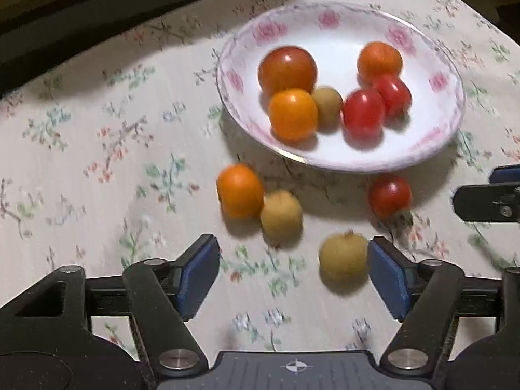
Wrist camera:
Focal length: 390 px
(1) Which is nearer to the camera, would you say: the small orange at (x=240, y=192) or the tangerine at (x=379, y=58)?
Solution: The small orange.
(2) check: width of the small yellow fruit at (x=281, y=215) < 10 mm?
Solution: No.
(3) How far back from the lens is the plate at (x=332, y=32)?
Solution: 328 mm.
(4) Verify: width of the small orange at (x=240, y=192) > 16 mm?
Solution: Yes.
